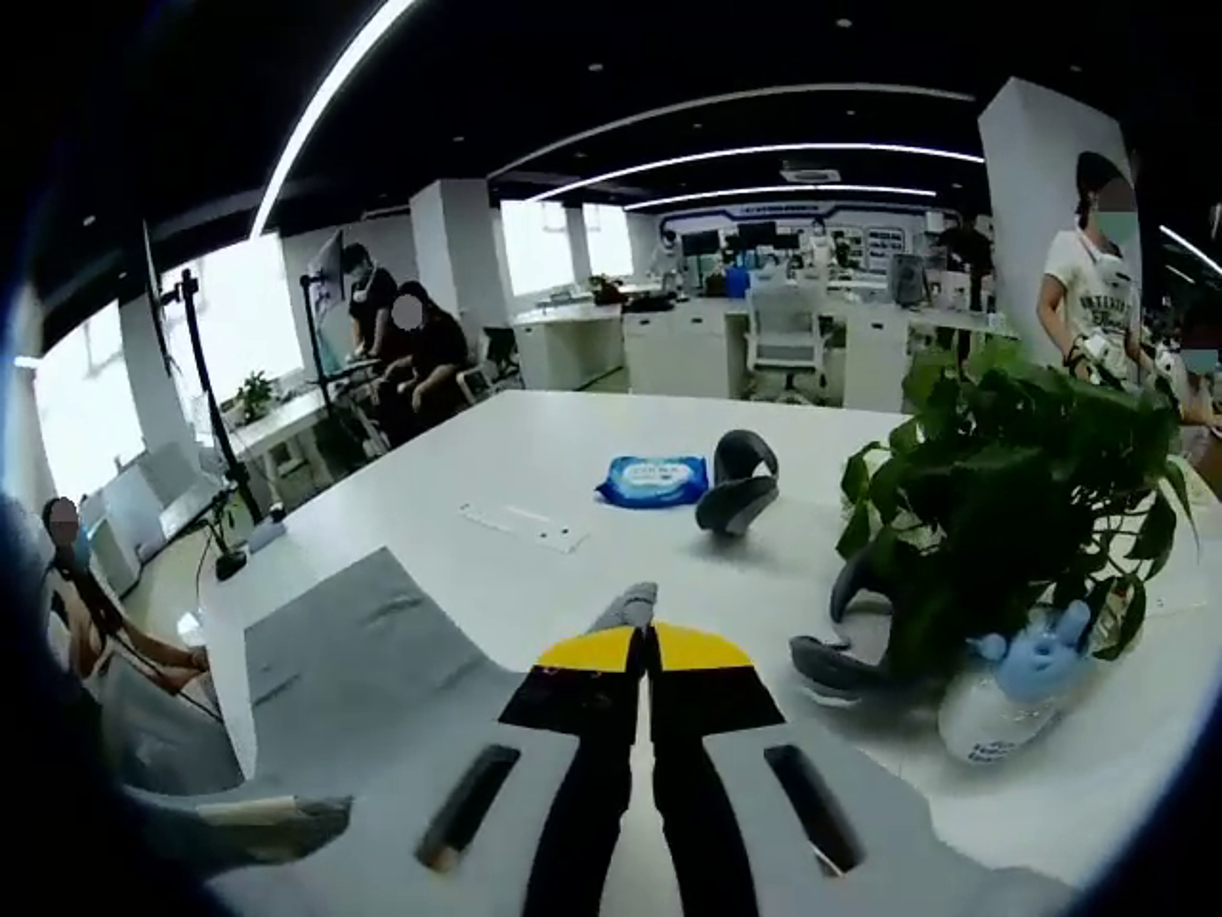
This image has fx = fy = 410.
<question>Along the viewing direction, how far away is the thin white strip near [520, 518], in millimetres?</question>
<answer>634 millimetres from the camera.</answer>
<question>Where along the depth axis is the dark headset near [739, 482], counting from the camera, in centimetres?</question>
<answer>Roughly 46.5 centimetres from the viewpoint.</answer>
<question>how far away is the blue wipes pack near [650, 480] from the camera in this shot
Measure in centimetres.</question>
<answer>64.9 centimetres.</answer>
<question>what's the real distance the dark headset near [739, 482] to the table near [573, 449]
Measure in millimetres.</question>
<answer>They're about 461 millimetres apart.</answer>
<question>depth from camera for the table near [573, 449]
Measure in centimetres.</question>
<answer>Roughly 85.0 centimetres.</answer>
